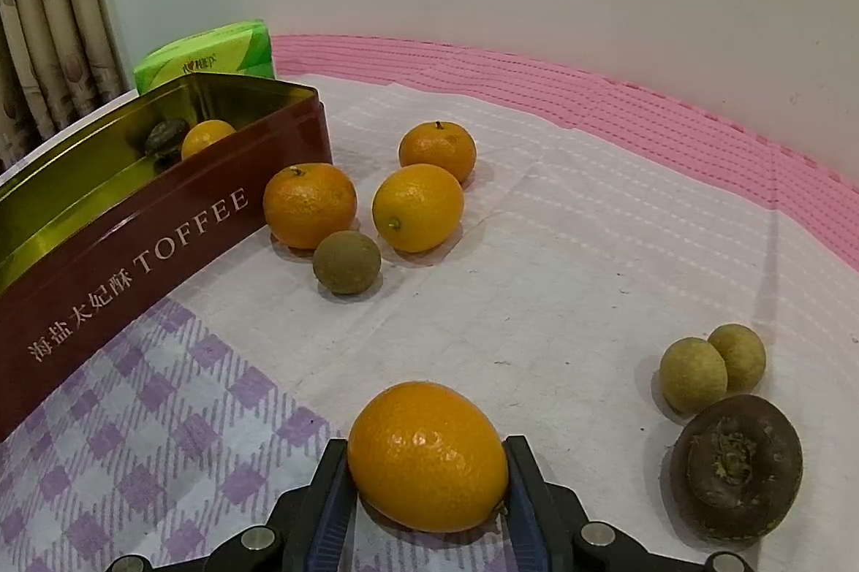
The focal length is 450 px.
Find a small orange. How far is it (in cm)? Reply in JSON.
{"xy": [428, 459], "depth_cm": 9.7}
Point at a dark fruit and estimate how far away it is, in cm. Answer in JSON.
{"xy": [736, 465], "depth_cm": 9.5}
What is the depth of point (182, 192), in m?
0.160
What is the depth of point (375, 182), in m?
0.222
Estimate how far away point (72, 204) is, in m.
0.243
